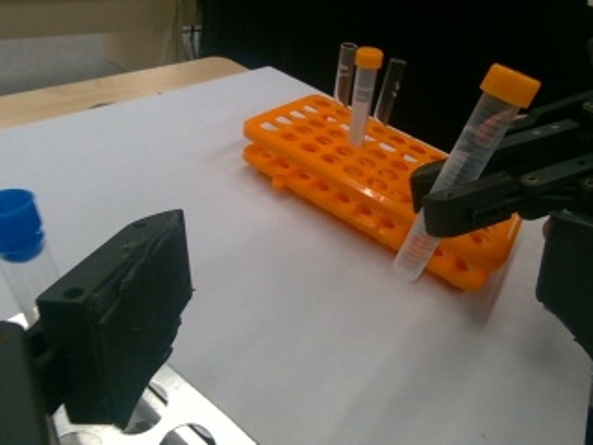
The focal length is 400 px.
[request] What's the range from the camera to the surface at [76, 206]?
[reply] about 314 mm
[request] Please tell me the depth of the surface at [512, 401] as seen from the camera.
[reply] about 246 mm
[request] Give me the difference in range between the surface at [10, 52] and the surface at [584, 191], the first being farther.
[reply] about 1743 mm
[request] How much distance separates the camera from the surface at [580, 167]?
[reply] about 166 mm
[request] Measure how far the surface at [10, 52] and the surface at [460, 403] are from each other.
[reply] about 2345 mm
[request] Does the gap between the lens and the surface at [182, 358] exceed 390 mm? (Y/N)
[reply] N
[request] Is the surface at [460, 403] more distant from the camera than 100 mm? (Y/N)
[reply] Y
